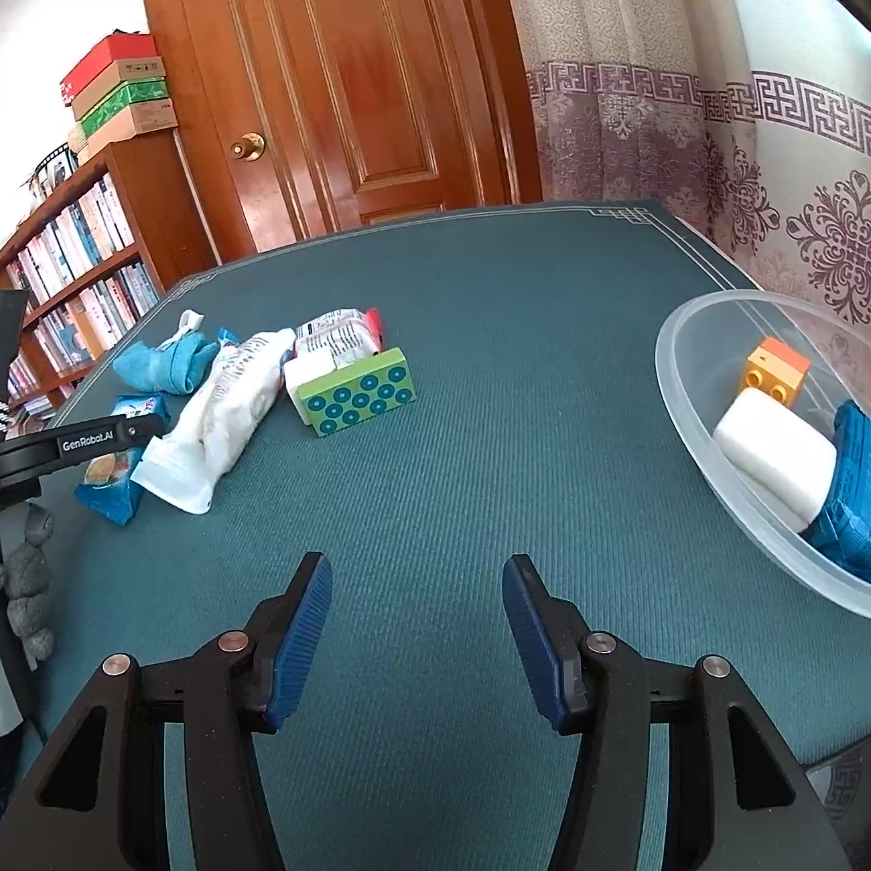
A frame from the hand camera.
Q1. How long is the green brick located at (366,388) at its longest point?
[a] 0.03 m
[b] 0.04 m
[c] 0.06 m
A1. c

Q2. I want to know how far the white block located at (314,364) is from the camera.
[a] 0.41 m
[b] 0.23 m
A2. b

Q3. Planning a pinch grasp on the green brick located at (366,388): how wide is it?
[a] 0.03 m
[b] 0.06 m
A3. a

